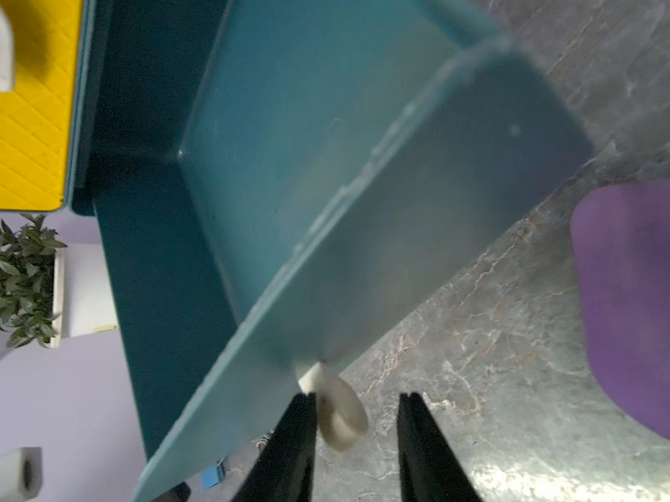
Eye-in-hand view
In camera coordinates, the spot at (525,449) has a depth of 153 mm.
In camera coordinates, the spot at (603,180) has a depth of 125 mm.
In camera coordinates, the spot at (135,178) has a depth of 213 mm.
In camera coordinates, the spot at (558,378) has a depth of 141 mm.
